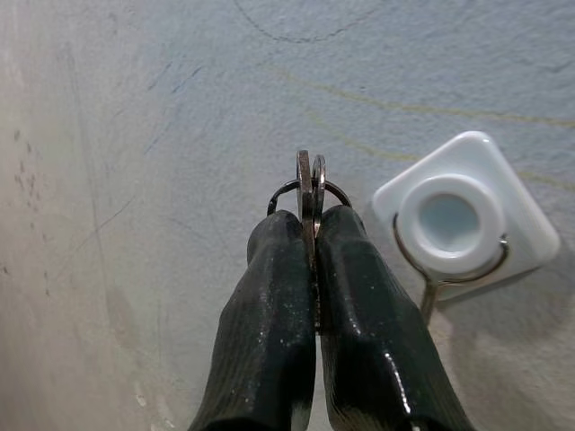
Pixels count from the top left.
The surface at x=92, y=243 sits deeper in the scene than the surface at x=476, y=117, by 20.3 centimetres.
From the camera's viewpoint, the closer of the surface at x=115, y=379 and the surface at x=499, y=128 is the surface at x=499, y=128.
The surface at x=529, y=221 lies at roughly 9.0 centimetres from the camera.
Looking through the camera, the surface at x=256, y=66 is about 14.6 centimetres away.
The distance from the camera to the surface at x=31, y=107 is 34.8 centimetres.
The distance separating the surface at x=115, y=379 and the surface at x=256, y=66 is roughly 30.6 centimetres.
